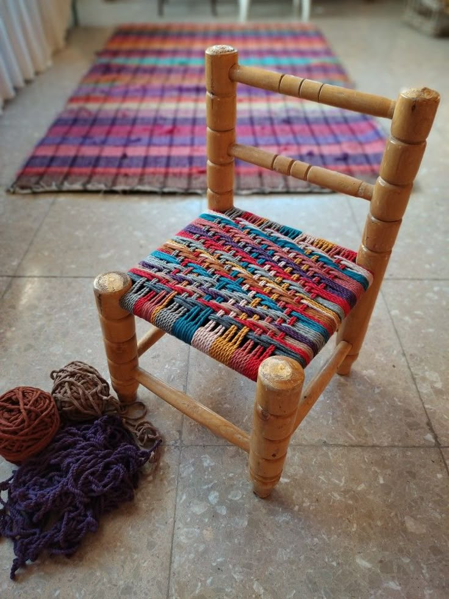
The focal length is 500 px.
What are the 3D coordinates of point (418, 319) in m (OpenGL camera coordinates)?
(0.45, -0.05, -1.17)

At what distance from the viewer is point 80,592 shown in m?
0.72

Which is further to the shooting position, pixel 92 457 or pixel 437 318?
pixel 437 318

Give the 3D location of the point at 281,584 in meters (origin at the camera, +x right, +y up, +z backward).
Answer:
(0.08, -0.42, -0.73)

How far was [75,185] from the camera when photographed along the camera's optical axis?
1.59 meters

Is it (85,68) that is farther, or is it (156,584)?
(85,68)

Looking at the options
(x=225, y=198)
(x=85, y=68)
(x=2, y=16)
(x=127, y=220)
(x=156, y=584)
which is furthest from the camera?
(x=85, y=68)

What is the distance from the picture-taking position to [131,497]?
816 millimetres

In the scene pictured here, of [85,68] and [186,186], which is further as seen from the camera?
[85,68]

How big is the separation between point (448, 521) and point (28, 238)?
120cm

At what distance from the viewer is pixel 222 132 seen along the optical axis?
866 millimetres

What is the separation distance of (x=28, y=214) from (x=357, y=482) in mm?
1171

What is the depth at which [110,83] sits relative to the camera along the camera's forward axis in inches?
87.7

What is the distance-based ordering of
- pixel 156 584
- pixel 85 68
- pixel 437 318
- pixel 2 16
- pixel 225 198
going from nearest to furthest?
pixel 156 584 → pixel 225 198 → pixel 437 318 → pixel 2 16 → pixel 85 68

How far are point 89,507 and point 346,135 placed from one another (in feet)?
5.13

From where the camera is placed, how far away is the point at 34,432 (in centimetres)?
82

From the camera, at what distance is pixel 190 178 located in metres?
1.63

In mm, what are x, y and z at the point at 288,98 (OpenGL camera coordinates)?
(275, 865, -2158)

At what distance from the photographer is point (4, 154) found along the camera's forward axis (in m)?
1.75

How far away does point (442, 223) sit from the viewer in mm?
1487

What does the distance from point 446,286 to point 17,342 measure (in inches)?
40.4

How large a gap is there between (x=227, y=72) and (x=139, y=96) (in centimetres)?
146

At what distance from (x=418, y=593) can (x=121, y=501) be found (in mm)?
465
